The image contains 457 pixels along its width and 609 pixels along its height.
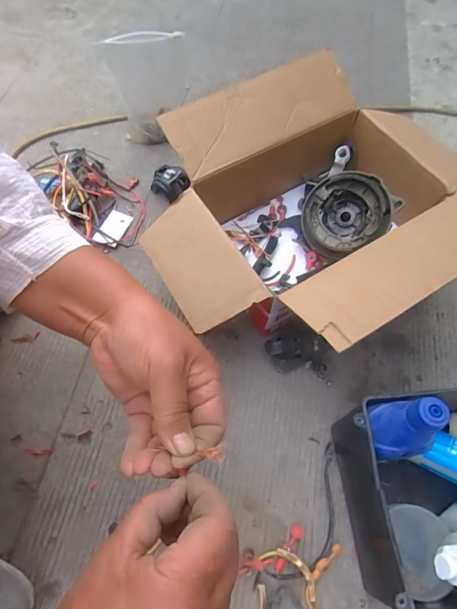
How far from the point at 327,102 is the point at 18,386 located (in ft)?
2.100

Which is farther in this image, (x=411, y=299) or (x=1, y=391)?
(x=1, y=391)

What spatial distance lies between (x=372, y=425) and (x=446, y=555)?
0.124 meters

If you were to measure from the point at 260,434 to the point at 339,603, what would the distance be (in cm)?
19.8

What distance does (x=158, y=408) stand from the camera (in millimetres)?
227

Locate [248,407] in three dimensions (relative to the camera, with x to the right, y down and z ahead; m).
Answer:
(0.027, 0.142, 0.500)

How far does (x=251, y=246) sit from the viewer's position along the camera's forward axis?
601 mm

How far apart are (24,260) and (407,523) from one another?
442 mm

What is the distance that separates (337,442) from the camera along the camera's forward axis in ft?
1.582

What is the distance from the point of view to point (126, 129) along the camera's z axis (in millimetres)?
746

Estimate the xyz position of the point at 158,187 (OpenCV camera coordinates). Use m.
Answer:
(-0.127, -0.210, 0.664)

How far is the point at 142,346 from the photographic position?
22.8cm

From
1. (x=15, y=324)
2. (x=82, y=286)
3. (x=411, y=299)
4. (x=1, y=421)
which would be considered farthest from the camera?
(x=15, y=324)

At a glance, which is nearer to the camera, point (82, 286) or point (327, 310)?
point (82, 286)

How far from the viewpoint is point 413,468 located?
1.519 ft

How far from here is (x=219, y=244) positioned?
1.515ft

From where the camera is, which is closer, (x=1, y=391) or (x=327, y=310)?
(x=327, y=310)

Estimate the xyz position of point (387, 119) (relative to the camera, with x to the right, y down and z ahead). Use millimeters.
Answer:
(260, -304, 618)

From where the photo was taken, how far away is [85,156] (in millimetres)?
673

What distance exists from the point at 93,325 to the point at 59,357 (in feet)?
1.018

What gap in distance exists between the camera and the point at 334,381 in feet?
1.709

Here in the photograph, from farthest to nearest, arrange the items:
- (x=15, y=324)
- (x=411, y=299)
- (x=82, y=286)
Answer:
(x=15, y=324)
(x=411, y=299)
(x=82, y=286)

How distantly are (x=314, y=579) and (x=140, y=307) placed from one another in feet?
1.234
